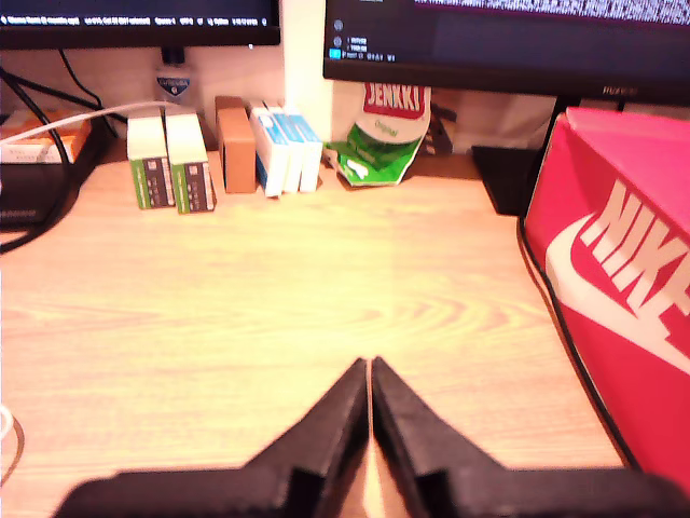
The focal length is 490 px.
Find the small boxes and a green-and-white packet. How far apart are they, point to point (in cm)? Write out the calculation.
Small boxes: at (173, 162), depth ≈ 41.2 cm
Green-and-white packet: at (380, 140), depth ≈ 56.2 cm
Offset in the image plane ≈ 19.0 cm
Depth offset = 56.2 − 41.2 = 15.0 cm
Total distance = √(offset in the image plane² + depth offset²) = √(19.0² + 15.0²) = 24.2 cm
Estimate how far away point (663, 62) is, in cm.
44.1
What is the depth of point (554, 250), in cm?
37.3
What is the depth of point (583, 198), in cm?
34.2
